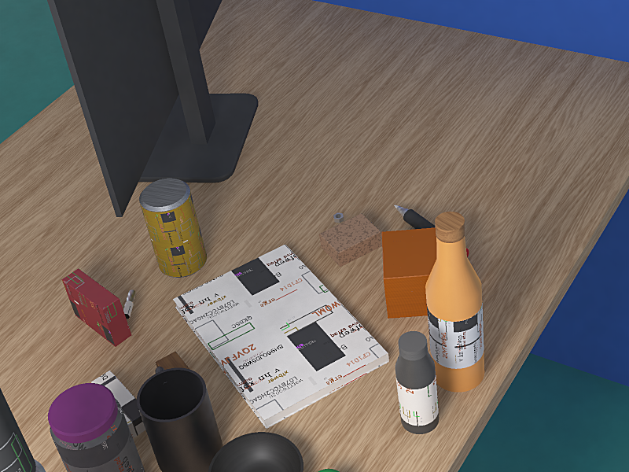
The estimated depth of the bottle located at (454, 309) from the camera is 115 cm.
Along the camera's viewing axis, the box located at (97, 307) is 132 cm out.
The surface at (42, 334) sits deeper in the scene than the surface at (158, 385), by 21 cm.
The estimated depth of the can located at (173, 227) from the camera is 138 cm.
